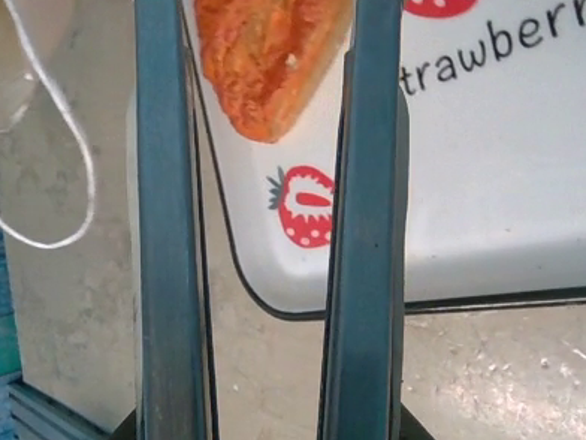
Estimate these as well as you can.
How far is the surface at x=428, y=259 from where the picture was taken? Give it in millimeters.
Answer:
278
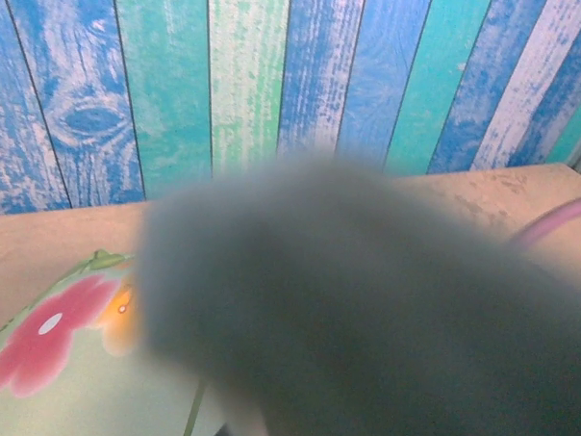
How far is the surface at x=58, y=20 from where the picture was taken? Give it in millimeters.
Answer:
381
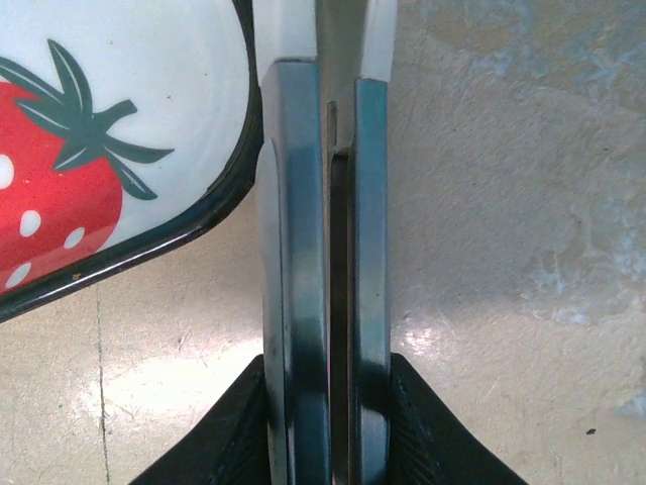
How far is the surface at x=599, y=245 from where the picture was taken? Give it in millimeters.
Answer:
117
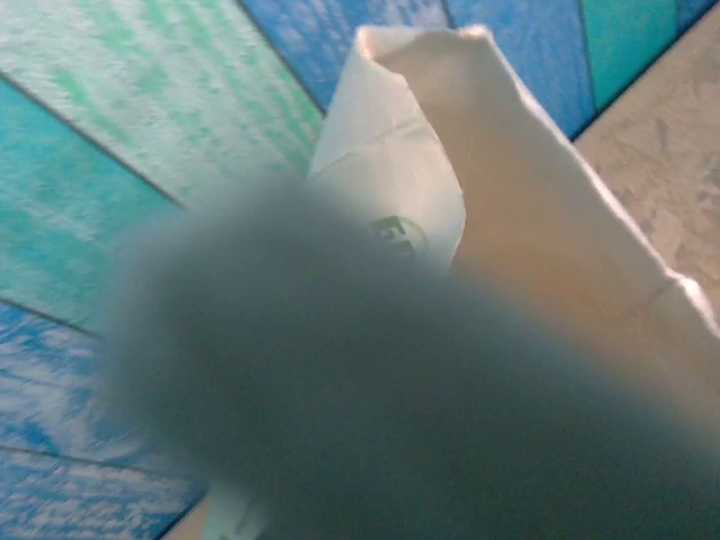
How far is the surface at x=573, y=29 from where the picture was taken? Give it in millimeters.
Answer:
314
